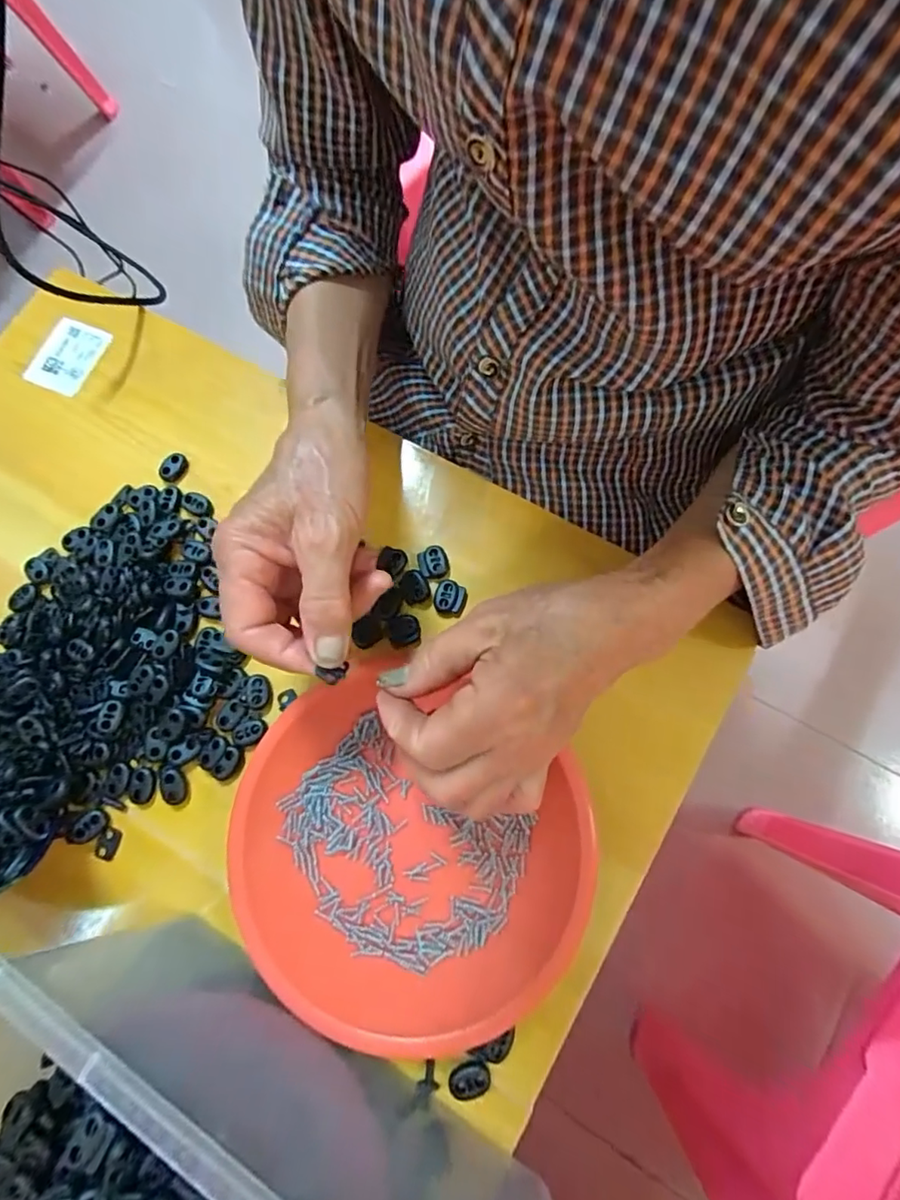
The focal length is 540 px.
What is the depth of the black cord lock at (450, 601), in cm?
34.8
